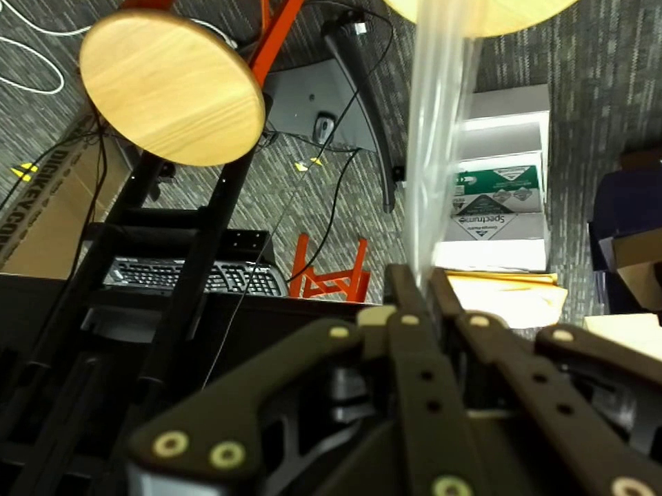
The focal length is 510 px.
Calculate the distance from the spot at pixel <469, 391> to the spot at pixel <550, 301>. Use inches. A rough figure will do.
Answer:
57 inches
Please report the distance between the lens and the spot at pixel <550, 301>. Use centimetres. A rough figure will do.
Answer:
144 centimetres
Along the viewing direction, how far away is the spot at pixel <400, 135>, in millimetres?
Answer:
1758 millimetres
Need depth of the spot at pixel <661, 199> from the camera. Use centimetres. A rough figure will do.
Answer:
147 centimetres
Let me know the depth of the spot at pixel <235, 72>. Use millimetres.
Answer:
841 millimetres
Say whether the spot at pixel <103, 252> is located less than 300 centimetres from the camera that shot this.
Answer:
Yes
